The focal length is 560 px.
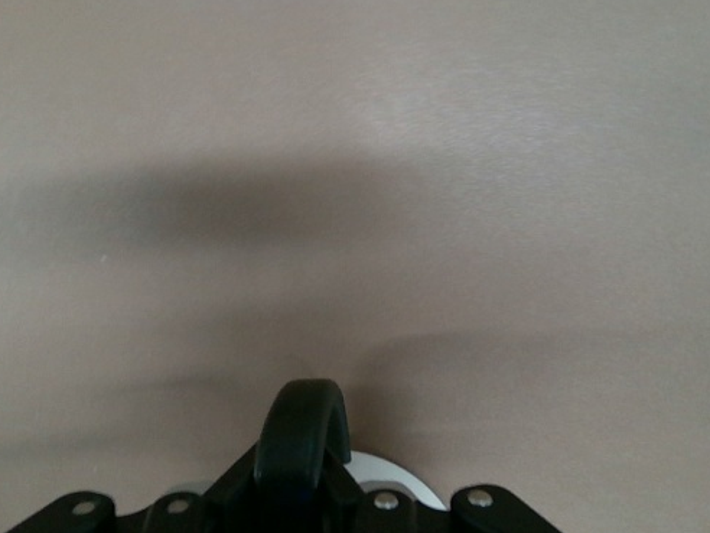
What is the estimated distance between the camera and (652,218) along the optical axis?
0.191 metres

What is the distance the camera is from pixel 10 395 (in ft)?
0.665

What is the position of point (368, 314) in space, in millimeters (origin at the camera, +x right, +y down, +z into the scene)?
(5, 17, 197)

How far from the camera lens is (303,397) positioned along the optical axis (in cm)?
13.3

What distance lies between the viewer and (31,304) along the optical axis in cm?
19.8

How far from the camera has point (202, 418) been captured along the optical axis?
0.669 ft

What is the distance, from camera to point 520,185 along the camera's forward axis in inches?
7.48

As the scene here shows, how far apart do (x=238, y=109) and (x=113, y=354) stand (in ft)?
0.326

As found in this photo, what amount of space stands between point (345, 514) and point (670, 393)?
14.3cm

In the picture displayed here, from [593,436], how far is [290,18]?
0.179 m

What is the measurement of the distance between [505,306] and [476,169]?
0.159ft

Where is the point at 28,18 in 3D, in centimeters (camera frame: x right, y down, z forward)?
(-11.2, -8.5, 18.3)

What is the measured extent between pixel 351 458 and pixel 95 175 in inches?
5.15

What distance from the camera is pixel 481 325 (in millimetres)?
197

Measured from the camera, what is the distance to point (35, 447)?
20.6 cm

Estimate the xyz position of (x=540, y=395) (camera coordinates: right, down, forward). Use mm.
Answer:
(65, 45, 200)

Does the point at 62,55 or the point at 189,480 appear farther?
the point at 189,480

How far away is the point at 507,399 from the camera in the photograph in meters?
0.201

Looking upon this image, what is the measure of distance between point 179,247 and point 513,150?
0.119 m
